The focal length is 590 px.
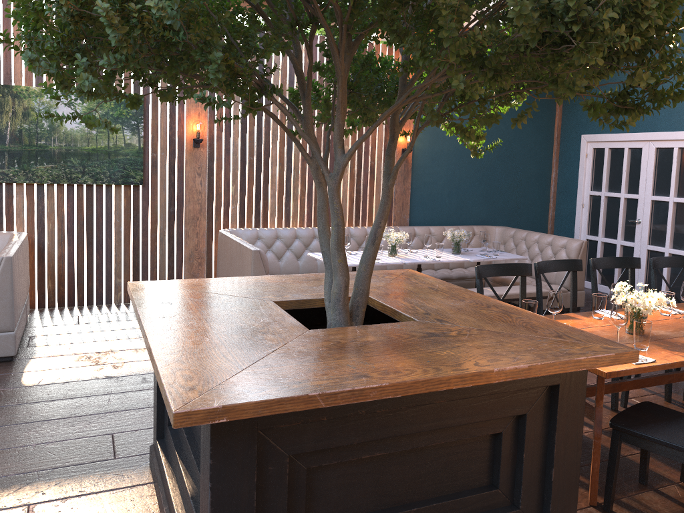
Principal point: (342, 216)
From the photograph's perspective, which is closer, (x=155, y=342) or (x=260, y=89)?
(x=155, y=342)

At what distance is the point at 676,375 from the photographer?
3.74 m

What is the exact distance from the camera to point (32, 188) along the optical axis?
6206mm

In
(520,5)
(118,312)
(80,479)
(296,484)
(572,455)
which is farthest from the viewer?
(118,312)

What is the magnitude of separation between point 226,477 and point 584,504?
209 centimetres

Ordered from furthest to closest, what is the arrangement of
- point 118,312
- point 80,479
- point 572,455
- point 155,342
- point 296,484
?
1. point 118,312
2. point 80,479
3. point 572,455
4. point 155,342
5. point 296,484

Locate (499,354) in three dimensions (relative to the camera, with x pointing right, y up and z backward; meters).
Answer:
(0.59, -0.51, -2.20)

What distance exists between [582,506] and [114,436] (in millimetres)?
2644

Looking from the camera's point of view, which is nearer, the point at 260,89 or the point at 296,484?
the point at 296,484

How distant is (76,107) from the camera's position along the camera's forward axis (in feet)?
20.4

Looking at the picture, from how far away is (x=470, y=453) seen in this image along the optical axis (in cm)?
234

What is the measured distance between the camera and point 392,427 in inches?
82.2

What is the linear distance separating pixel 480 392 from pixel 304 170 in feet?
17.9

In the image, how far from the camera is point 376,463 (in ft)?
7.12

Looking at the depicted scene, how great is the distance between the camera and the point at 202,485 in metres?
1.90

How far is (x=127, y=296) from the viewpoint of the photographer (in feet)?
22.0

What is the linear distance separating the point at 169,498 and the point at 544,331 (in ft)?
5.92

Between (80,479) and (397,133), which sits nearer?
(397,133)

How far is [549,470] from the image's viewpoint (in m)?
2.39

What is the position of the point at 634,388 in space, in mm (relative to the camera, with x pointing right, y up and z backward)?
(1779, -1046, -3598)

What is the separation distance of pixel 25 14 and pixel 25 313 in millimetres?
4072

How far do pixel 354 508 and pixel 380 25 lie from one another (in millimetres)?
1746

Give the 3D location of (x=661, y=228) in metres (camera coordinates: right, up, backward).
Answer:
(4.05, -0.15, -7.49)
